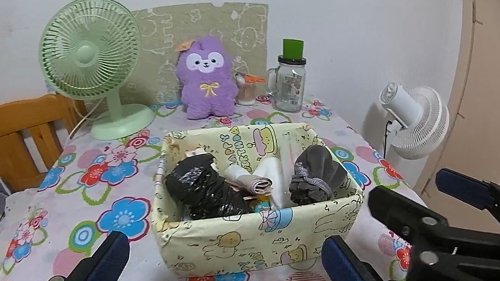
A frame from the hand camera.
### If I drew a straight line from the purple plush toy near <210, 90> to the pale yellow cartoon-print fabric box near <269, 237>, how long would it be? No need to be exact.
410 mm.

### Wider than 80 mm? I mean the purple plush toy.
Yes.

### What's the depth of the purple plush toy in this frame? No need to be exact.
519 mm.

